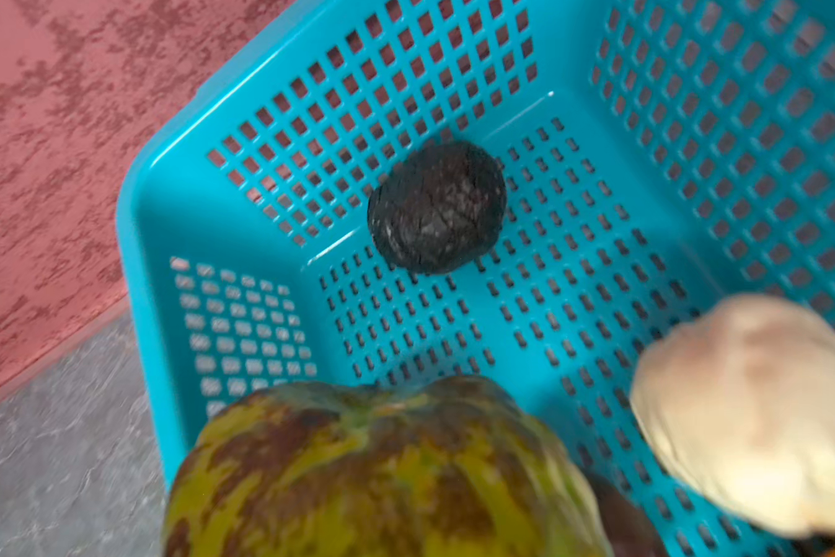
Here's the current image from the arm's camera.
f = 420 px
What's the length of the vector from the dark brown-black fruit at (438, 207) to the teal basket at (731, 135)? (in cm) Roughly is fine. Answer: approximately 11 cm
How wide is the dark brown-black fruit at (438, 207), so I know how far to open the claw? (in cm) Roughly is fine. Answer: approximately 7 cm
